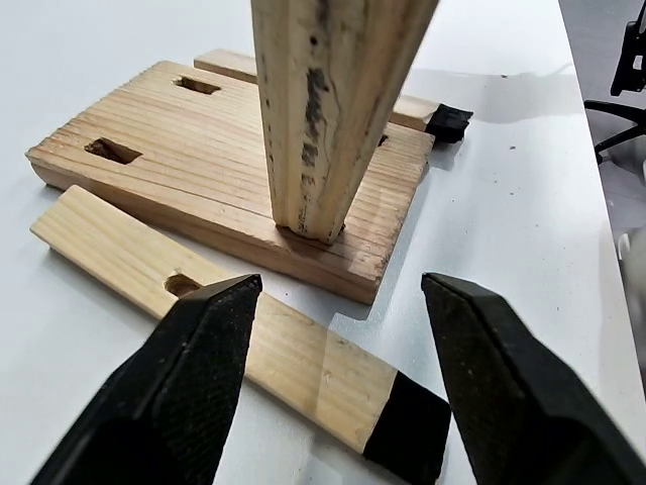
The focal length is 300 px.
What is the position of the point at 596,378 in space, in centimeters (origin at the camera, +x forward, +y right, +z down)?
(16.0, 13.9, 6.1)

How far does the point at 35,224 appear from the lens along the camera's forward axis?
0.162m

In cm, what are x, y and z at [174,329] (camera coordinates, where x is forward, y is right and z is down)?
(6.2, -3.2, 1.4)

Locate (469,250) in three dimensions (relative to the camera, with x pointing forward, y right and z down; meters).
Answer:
(0.202, 0.091, -0.008)

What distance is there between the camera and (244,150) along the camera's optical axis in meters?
0.197

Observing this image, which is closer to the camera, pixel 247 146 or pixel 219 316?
pixel 219 316

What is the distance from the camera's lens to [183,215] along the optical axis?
0.170 metres

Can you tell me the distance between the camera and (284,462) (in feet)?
0.420

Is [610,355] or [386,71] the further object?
[610,355]

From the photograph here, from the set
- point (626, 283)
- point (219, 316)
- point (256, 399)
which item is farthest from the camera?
point (626, 283)

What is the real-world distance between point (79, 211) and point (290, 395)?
0.497 feet

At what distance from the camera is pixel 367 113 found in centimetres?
9.6

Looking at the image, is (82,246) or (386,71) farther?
(82,246)

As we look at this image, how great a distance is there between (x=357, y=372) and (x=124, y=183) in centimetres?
16.5

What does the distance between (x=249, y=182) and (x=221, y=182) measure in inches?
0.65

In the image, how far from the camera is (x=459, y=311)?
7.4cm

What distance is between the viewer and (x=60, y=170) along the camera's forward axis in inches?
7.11

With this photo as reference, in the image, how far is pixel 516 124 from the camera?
28.4 centimetres

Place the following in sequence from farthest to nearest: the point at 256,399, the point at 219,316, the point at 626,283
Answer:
the point at 626,283, the point at 256,399, the point at 219,316

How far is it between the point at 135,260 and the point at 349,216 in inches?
4.45

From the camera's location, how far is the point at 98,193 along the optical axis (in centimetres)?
18.4

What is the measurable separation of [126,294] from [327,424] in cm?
11.1

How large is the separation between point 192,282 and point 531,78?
399 millimetres
